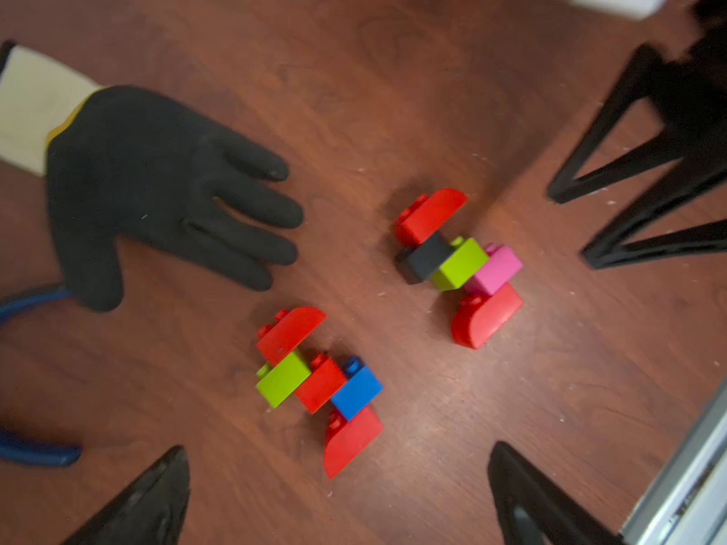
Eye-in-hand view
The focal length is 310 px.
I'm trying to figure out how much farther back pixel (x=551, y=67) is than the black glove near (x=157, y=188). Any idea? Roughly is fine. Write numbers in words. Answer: Three inches.
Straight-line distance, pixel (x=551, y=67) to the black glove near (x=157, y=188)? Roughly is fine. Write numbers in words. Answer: Thirteen inches.
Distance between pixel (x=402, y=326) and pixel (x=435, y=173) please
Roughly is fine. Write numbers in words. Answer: Five inches.
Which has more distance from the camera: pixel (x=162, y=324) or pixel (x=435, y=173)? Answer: Pixel (x=435, y=173).
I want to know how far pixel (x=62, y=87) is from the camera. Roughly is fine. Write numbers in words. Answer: Eight inches.
